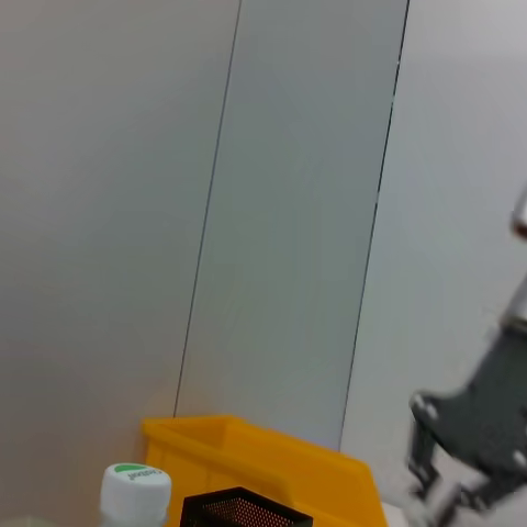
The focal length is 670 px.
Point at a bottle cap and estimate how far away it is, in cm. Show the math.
Location: (134, 488)
Endpoints: (100, 495), (170, 495)
Size in pixels = 170 − 100 = 70 px
Physical size ≈ 3.2 cm
Depth = focal length × physical size / size in pixels = 670 × 3.2 / 70 = 30.6 cm
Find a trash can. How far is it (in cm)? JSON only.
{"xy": [264, 455], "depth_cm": 73.0}
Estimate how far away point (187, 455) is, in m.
0.642
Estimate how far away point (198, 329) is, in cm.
74.5
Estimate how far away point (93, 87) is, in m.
0.597
